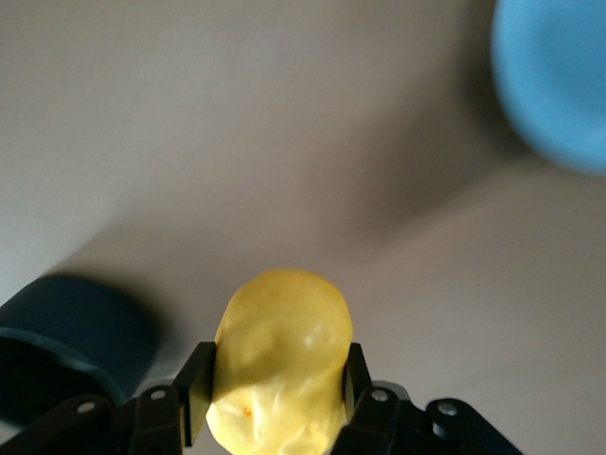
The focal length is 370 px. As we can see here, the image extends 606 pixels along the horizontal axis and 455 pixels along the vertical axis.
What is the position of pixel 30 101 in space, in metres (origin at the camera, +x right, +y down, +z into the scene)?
(-0.216, -0.100, 0.286)

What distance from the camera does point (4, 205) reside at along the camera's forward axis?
0.34 meters

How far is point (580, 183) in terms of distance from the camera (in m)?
0.27

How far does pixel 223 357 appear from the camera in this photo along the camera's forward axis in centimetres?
13.9

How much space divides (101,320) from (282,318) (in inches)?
11.66

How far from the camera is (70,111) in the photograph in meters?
0.29

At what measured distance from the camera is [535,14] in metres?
0.21

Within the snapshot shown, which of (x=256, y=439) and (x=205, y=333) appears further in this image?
(x=205, y=333)

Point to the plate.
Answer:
(554, 81)

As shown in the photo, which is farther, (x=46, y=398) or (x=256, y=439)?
(x=46, y=398)

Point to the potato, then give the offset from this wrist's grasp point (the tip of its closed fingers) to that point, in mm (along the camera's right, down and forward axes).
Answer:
(279, 356), offset (2, -14, -33)

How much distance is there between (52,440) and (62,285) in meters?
0.32

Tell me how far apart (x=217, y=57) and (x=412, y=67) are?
0.440 feet

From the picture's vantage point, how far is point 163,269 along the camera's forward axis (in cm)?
35.6

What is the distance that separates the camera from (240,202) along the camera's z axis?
0.31 meters

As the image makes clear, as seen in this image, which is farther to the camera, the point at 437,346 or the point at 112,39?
the point at 437,346

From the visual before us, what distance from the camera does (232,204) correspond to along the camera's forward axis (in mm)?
311

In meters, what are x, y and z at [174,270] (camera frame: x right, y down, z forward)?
(-0.127, 0.040, 0.355)

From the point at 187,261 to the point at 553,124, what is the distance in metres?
0.31
